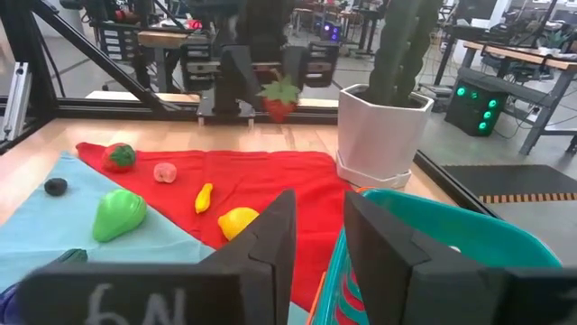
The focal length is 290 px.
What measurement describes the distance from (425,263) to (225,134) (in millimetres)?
584

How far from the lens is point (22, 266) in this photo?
0.29 m

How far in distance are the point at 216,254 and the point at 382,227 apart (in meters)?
0.04

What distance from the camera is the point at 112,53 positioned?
192.1 cm

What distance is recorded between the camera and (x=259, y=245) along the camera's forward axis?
0.07m

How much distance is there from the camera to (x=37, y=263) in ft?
0.96

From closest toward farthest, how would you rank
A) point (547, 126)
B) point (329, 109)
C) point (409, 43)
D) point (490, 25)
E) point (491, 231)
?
point (491, 231) → point (409, 43) → point (329, 109) → point (547, 126) → point (490, 25)

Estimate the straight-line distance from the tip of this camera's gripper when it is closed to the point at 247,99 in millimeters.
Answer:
235

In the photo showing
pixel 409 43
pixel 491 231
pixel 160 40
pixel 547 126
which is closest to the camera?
pixel 491 231

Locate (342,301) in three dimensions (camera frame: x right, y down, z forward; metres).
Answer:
(0.049, 0.128, 0.268)

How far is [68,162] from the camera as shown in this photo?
0.45 m

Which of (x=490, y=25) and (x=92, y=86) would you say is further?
(x=490, y=25)

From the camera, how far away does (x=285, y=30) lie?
34.9cm

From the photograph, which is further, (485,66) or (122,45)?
(485,66)

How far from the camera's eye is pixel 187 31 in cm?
187.1

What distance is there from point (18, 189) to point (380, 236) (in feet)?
1.67

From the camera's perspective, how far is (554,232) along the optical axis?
1.77 metres

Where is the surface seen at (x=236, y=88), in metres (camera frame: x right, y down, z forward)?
(-0.059, -0.082, 0.328)

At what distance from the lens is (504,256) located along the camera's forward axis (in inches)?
10.72

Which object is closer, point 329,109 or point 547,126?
point 329,109

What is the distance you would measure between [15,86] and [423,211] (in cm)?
71.5

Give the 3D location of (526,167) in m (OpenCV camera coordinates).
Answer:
(2.056, 0.043, 2.522)

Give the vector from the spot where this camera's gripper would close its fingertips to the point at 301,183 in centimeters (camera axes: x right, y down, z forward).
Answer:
(0.9, 1.5, 35.6)

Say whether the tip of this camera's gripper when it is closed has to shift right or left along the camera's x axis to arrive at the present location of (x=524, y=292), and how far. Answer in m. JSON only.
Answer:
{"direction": "right", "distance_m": 0.018}

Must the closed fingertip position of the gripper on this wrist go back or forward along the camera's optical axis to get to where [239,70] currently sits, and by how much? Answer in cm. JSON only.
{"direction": "forward", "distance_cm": 20.5}

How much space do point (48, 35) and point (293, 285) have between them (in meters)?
0.66

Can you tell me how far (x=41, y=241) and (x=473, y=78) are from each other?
3.74 m
